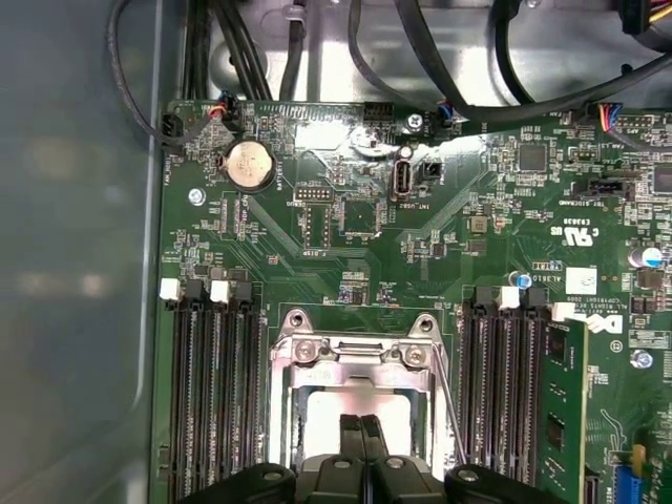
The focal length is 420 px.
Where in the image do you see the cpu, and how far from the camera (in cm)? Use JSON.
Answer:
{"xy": [320, 421], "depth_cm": 17.1}

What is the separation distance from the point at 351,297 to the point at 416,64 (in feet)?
0.374

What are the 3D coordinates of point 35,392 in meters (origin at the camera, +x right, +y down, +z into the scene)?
(-0.086, 0.038, 0.117)

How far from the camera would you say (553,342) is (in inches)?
6.45

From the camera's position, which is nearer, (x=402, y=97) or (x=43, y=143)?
(x=43, y=143)

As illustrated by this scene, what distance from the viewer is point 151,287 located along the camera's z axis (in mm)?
181

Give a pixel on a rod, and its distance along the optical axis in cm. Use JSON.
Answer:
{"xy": [450, 403], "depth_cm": 17.5}

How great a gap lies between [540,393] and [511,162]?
0.324 feet

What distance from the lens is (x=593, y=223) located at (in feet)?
0.585

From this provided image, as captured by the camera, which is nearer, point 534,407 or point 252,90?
point 534,407

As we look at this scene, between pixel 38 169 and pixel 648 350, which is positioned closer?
pixel 38 169

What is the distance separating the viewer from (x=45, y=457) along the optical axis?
0.400ft

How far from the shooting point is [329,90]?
0.647 feet

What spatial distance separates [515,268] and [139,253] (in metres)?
0.160

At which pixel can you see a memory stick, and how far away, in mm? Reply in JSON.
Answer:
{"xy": [562, 411], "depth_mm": 157}

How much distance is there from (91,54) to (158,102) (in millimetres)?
43

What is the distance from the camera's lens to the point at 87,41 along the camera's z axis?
0.441ft

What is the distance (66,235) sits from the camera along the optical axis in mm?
128

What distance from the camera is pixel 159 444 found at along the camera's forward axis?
18.0cm

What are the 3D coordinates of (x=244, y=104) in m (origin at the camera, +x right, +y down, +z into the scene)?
(-0.041, -0.068, 0.185)
